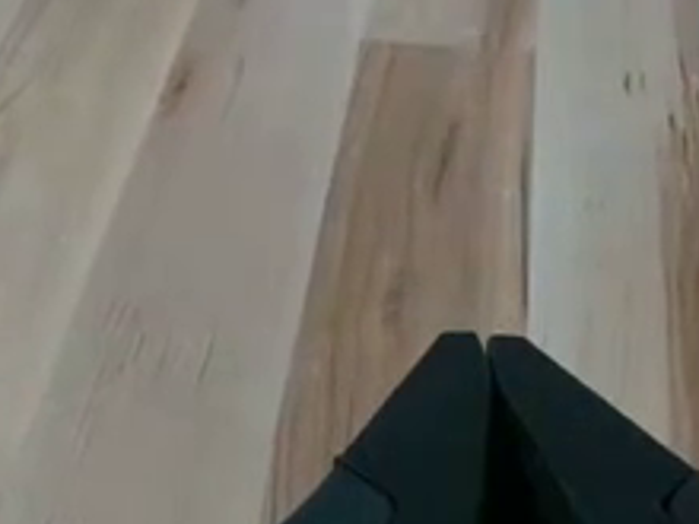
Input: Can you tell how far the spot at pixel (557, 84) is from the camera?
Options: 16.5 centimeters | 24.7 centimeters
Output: 24.7 centimeters
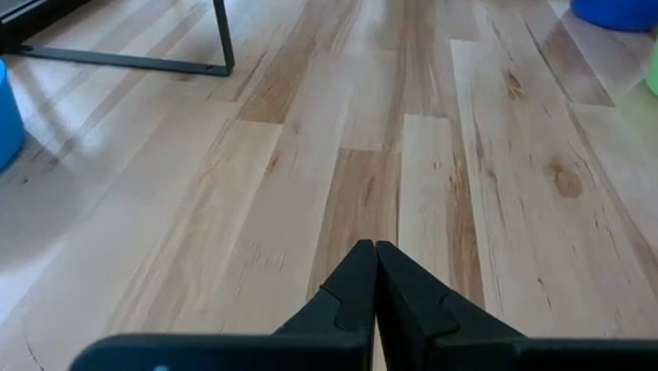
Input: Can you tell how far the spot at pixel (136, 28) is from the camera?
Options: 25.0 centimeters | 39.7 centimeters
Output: 39.7 centimeters
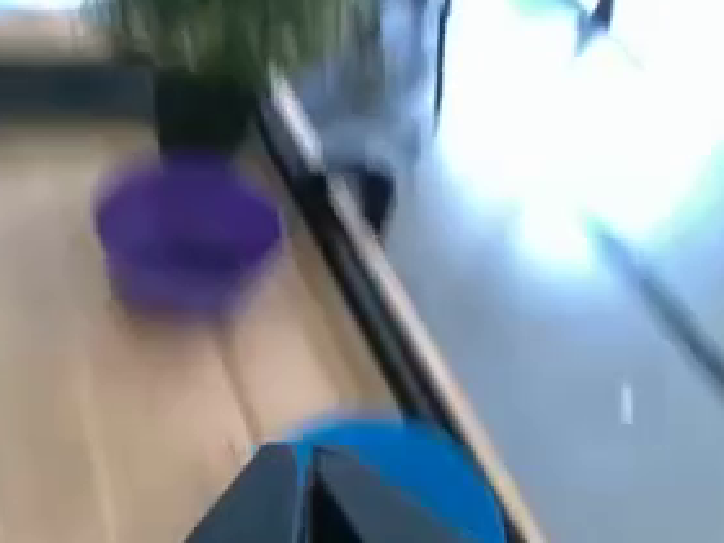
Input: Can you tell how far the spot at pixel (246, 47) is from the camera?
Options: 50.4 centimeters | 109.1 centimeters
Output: 50.4 centimeters
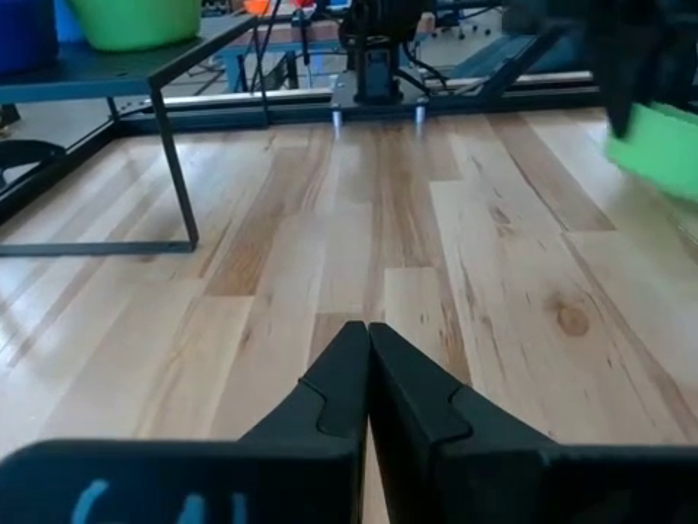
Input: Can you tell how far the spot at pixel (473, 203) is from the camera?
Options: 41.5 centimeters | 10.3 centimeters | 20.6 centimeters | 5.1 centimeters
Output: 41.5 centimeters
